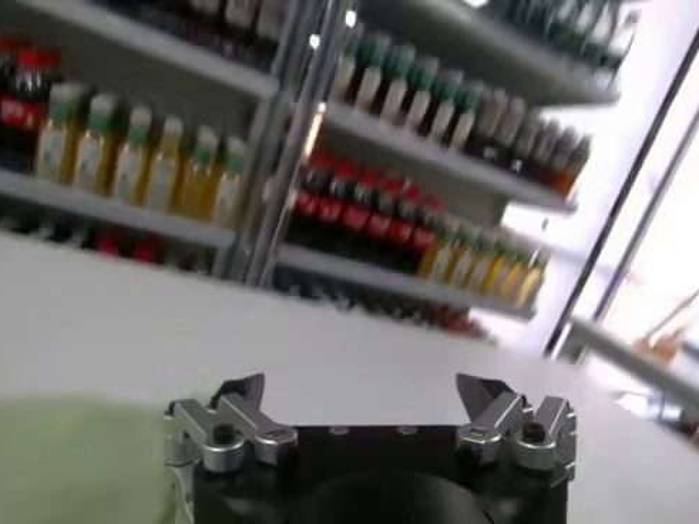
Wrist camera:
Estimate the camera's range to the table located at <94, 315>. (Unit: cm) roughly 40.1 cm
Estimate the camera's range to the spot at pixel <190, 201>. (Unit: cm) roughly 106.1 cm
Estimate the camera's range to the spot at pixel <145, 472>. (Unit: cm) roughly 26.7 cm
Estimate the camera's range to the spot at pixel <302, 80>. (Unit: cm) roughly 96.7 cm
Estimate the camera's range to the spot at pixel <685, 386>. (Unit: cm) roughly 104.9 cm
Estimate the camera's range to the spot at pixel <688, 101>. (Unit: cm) roughly 228.8 cm
